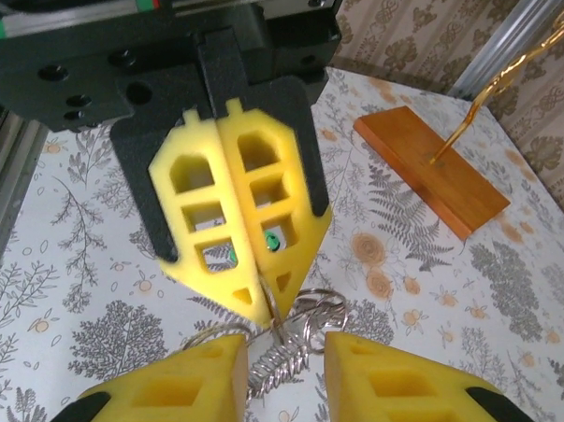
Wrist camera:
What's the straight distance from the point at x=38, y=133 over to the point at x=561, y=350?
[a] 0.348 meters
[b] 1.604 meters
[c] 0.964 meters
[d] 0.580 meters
d

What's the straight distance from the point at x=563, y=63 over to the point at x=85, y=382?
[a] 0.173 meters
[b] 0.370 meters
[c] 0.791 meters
c

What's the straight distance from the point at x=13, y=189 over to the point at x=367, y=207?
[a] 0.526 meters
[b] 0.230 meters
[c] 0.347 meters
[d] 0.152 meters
c

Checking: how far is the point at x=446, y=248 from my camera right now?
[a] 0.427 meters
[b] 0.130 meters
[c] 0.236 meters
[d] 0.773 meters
a

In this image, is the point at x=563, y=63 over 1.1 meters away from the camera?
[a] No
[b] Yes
a

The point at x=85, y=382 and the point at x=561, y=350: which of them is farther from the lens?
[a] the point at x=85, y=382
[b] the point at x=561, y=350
b

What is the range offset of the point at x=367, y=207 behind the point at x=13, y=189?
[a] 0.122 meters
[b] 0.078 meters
a

